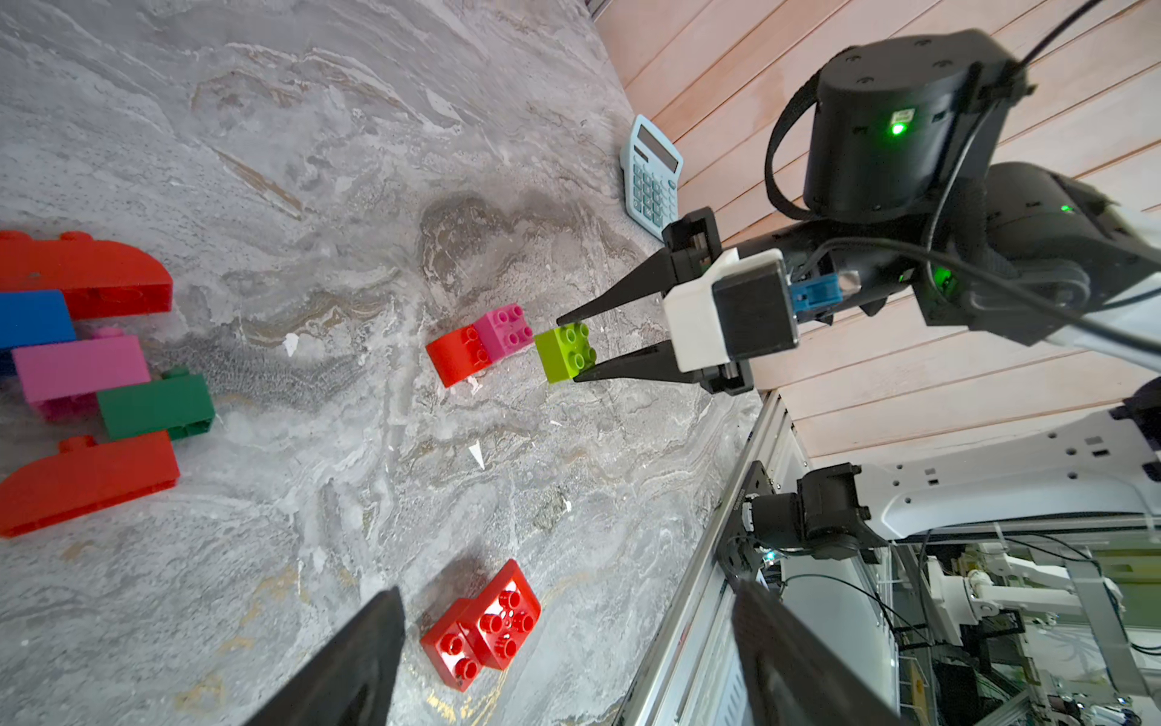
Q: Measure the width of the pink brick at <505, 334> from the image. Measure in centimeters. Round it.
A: 4
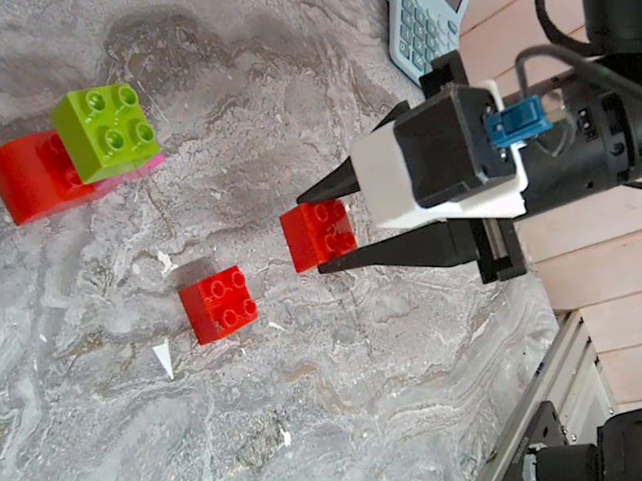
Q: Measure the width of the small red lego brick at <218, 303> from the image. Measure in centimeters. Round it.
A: 3
